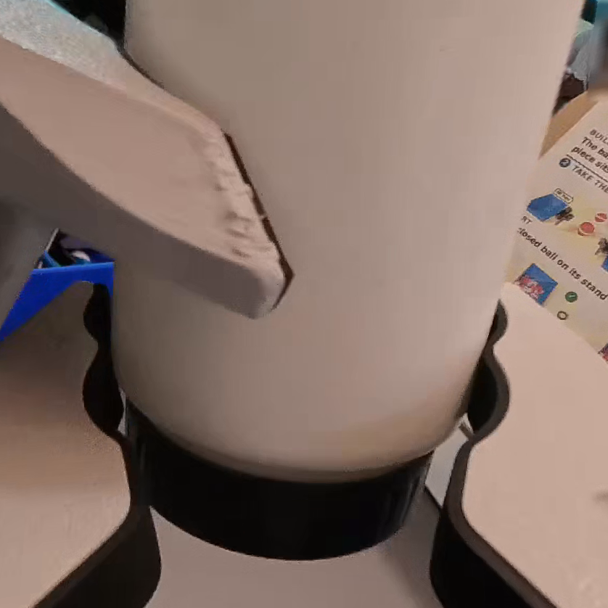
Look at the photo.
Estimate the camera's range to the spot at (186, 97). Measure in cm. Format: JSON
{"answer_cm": 7.6}

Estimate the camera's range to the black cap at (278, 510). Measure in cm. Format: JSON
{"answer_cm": 9.5}

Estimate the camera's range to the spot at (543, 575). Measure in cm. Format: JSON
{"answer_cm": 6.6}

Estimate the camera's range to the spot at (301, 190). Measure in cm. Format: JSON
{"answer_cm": 7.5}

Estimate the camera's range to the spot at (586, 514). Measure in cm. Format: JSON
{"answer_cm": 7.3}

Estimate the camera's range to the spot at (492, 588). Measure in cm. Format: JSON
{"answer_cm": 6.8}

